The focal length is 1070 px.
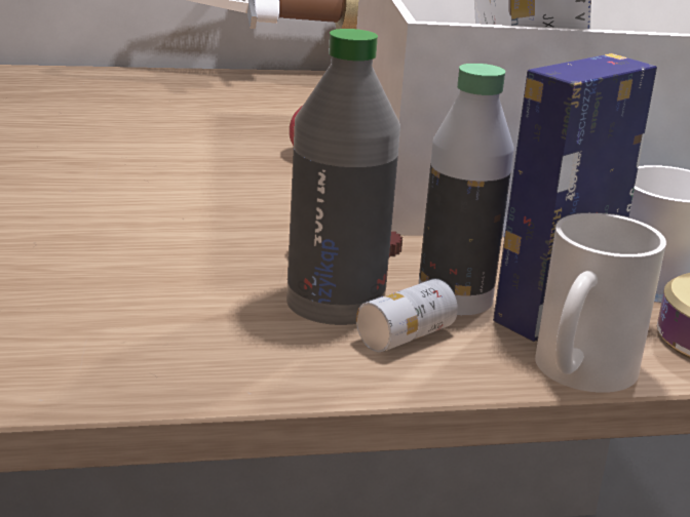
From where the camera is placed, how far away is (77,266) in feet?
2.530

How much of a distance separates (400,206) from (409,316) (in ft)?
0.616

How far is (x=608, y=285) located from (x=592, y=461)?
3.609 ft

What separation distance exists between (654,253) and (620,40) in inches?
9.69

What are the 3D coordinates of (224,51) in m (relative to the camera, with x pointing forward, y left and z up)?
(1.288, 0.144, 0.248)

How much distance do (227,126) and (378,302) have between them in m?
0.459

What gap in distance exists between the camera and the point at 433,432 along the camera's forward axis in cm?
63.6

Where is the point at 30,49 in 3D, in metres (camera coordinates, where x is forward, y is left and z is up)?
(1.247, 0.364, 0.241)

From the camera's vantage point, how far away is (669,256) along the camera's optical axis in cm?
77.2

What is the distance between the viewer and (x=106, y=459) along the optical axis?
1.978 feet

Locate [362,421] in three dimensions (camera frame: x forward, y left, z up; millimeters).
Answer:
(623, -10, -95)

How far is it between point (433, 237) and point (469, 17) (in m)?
0.433

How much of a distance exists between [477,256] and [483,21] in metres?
0.332

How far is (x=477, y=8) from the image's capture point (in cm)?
99.9

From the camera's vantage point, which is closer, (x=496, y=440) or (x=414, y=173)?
(x=496, y=440)

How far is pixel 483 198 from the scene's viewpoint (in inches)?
27.72

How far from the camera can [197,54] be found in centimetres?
128.4

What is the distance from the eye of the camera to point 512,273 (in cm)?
70.8

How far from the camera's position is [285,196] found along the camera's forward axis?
3.020 feet
